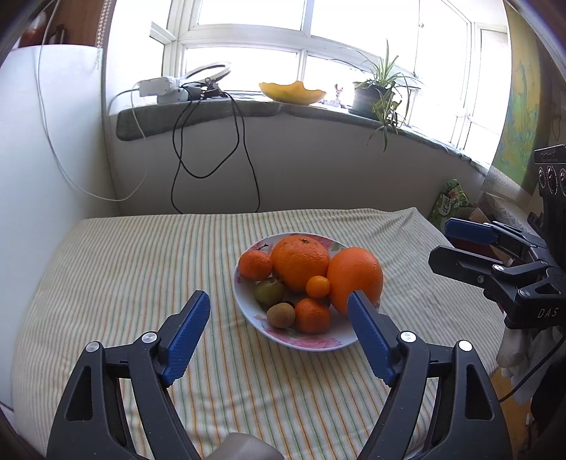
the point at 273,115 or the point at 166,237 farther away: point at 273,115
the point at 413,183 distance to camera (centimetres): 68.2
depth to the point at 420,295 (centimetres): 27.5
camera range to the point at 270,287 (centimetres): 22.8
